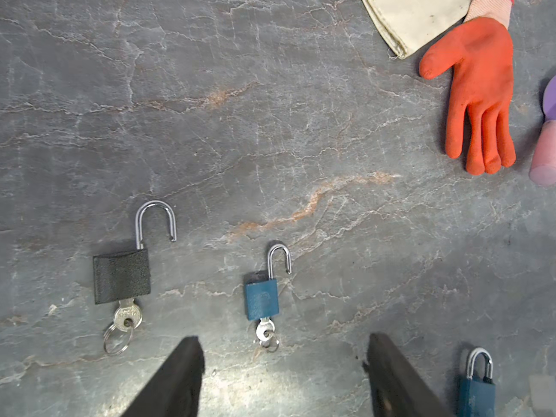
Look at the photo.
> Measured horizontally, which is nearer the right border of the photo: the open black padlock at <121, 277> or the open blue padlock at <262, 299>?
the open blue padlock
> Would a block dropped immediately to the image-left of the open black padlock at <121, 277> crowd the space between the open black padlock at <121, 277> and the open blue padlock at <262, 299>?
no
